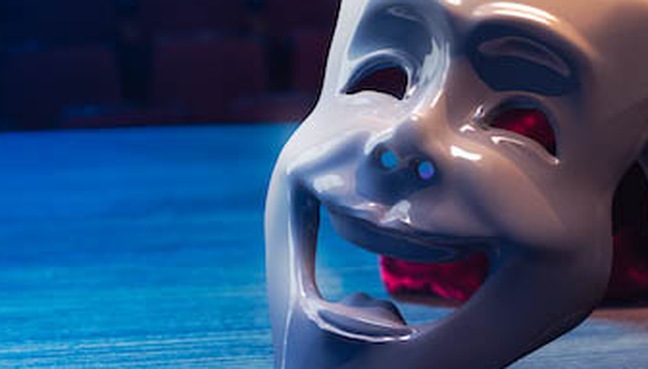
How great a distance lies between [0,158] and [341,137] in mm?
1885

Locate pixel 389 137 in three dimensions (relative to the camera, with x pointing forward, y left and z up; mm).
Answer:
(703, -43, 31)

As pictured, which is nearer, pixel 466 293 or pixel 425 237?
pixel 425 237

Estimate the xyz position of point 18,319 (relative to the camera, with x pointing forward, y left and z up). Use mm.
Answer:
(1133, 305, -135)

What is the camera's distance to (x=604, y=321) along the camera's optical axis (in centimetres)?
101

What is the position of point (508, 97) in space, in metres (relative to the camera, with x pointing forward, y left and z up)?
(0.73, -0.13, 0.06)

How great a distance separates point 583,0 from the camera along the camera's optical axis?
28.1 inches

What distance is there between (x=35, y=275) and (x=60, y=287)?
8 centimetres

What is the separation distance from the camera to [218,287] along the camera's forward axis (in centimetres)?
123

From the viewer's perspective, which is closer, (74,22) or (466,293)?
(466,293)

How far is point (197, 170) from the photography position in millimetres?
2210

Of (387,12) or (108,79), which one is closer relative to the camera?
(387,12)

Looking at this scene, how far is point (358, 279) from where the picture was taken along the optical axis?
1292mm

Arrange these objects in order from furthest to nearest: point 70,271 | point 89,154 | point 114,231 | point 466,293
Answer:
point 89,154 > point 114,231 > point 70,271 > point 466,293

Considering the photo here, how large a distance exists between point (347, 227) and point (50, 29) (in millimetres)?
3127

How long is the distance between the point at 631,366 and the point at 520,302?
0.72 feet

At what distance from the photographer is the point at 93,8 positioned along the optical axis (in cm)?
369

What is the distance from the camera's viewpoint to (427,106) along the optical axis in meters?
0.72

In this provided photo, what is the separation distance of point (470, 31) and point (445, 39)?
0.07 ft

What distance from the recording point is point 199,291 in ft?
4.00

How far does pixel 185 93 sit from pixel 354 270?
7.72 ft

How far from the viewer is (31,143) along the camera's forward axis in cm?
274

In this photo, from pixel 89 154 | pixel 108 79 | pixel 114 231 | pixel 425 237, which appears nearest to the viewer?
pixel 425 237
